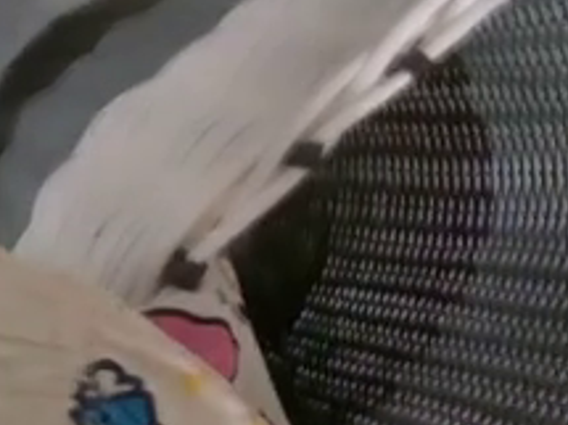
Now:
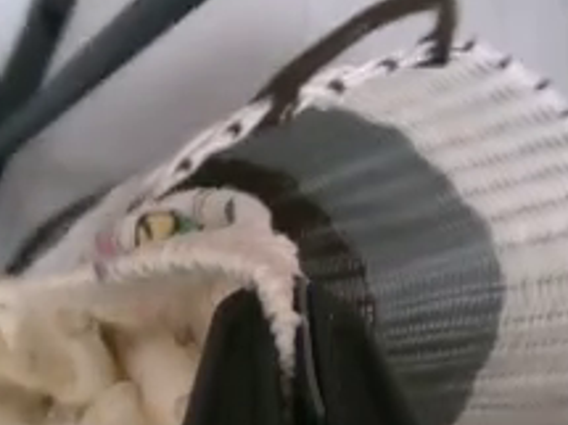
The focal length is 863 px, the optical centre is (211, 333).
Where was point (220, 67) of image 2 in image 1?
out of view
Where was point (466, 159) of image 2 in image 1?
out of view
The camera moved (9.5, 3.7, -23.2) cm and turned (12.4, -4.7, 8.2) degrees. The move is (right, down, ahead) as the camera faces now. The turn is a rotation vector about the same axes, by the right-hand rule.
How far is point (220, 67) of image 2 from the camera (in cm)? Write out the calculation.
Same point in image 1: out of view, so can't triangulate
Depth ≈ 98.0 cm
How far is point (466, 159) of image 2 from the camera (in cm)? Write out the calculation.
Same point in image 1: out of view, so can't triangulate
Depth ≈ 68.9 cm
